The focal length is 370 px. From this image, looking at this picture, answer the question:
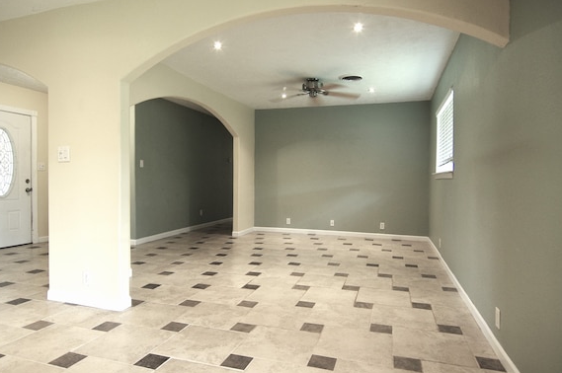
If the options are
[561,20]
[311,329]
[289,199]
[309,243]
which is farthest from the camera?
[289,199]

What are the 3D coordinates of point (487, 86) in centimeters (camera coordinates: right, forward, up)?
(157, 283, 76)

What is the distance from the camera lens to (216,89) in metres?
6.16

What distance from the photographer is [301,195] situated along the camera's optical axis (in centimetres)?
792

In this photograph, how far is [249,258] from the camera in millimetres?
5435

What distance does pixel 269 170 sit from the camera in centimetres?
810

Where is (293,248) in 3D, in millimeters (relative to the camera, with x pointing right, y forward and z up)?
(216, 6255, -1051)

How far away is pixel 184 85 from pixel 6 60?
2225 mm

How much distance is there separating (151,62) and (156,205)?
4.27 m

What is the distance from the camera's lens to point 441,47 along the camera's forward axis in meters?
4.29

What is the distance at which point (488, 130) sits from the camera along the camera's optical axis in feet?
9.23

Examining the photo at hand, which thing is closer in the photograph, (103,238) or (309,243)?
(103,238)

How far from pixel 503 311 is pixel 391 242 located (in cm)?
465

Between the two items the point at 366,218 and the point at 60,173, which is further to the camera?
the point at 366,218

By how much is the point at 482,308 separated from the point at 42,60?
440 cm

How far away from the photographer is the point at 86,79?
3.24m

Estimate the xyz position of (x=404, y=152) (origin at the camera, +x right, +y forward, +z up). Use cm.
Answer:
(245, 734, 68)

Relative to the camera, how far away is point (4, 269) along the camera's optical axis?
4501mm

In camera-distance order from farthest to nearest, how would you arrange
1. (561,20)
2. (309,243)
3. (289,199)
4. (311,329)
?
(289,199), (309,243), (311,329), (561,20)

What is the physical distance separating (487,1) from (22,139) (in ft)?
22.3

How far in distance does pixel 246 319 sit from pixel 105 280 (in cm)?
131

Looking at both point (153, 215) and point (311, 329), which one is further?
point (153, 215)

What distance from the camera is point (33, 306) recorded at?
10.7 ft
